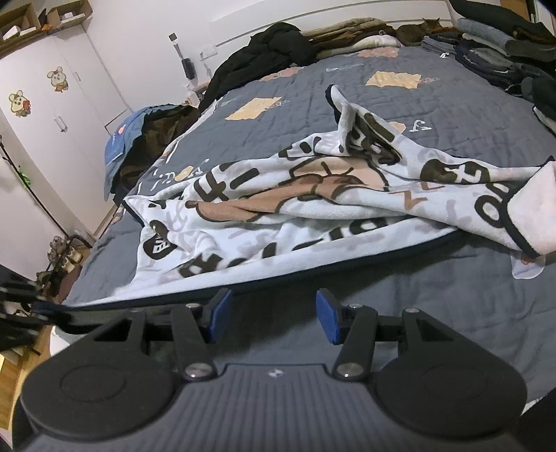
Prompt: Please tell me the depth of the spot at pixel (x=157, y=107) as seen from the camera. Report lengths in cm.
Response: Close to 118.1cm.

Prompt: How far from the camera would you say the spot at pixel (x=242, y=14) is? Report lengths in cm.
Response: I'd say 132.0cm.

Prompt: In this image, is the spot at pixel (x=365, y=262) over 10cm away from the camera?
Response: Yes

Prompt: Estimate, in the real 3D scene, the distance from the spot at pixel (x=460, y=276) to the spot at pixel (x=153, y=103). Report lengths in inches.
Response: I get 101.0in.

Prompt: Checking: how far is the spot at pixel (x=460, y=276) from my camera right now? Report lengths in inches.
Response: Close to 9.1in.

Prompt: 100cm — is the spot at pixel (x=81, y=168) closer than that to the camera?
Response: No

